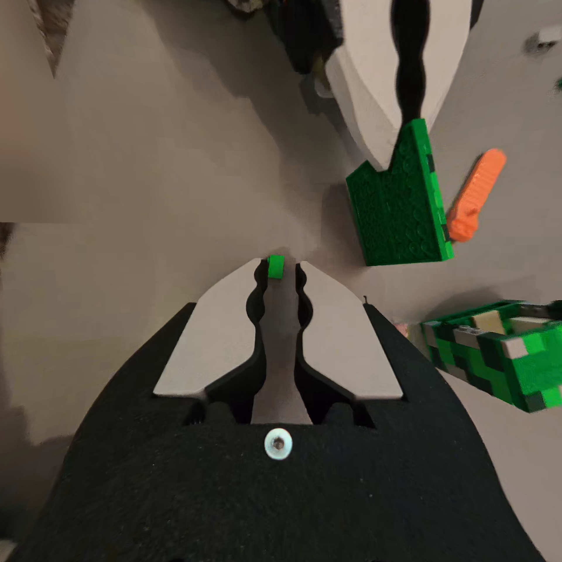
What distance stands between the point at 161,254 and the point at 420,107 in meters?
0.174

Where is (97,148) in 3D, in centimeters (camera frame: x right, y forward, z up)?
(-13.5, 17.3, 9.8)

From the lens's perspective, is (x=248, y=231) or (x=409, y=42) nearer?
(x=409, y=42)

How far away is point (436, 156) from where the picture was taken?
0.175 meters

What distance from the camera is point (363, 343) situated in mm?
78

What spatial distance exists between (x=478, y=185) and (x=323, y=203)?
111 millimetres

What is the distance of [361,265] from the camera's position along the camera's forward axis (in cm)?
17.2

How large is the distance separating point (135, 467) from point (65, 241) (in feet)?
0.627

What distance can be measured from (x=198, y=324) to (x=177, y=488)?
0.048m

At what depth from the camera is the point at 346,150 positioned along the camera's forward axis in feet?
0.573

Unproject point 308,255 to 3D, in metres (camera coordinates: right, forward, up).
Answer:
(0.020, 0.172, 0.019)

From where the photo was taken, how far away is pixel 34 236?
17.1cm

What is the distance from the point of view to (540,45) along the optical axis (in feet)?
0.575

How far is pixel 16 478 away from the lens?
0.543 feet

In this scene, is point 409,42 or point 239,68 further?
point 239,68

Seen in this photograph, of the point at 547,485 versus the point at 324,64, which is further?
the point at 547,485

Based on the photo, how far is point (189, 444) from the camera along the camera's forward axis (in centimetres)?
4.9

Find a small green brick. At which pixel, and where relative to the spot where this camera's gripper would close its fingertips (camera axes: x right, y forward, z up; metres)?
[276,266], offset (-0.003, 0.019, 0.000)
